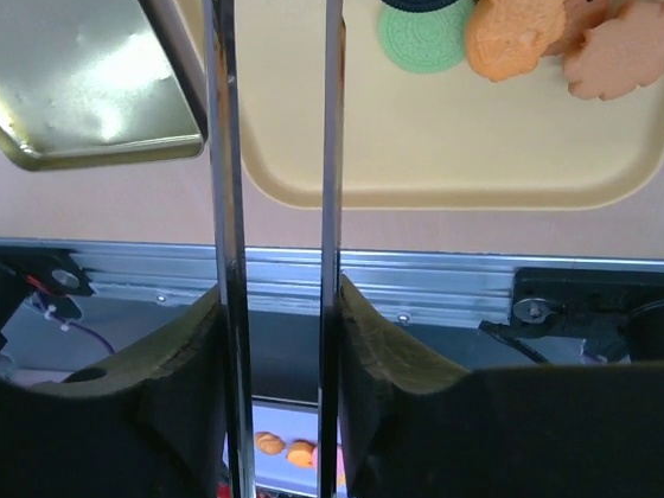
- From the camera's viewpoint, is the gripper to the left of the orange cookie at (x=626, y=52)?
= Yes.
- Would the gripper's fingertips pass the orange cookie at (x=626, y=52) on a forward move of 46 millimetres?
= No.
